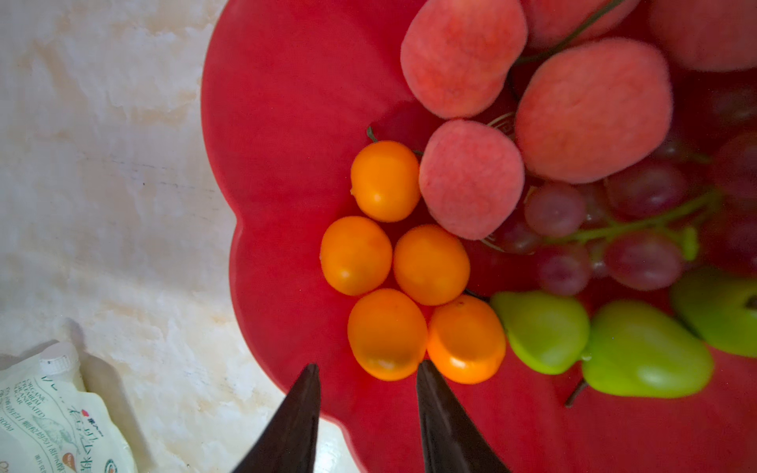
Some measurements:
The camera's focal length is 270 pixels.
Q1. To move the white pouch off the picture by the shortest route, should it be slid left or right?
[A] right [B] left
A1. [B] left

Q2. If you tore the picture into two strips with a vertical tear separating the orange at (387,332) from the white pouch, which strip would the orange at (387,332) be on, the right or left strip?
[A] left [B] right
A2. [B] right

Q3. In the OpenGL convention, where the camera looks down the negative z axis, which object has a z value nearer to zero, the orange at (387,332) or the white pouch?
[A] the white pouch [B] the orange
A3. [B] the orange

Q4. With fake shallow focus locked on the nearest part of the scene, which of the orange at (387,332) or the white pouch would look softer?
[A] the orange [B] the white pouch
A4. [B] the white pouch

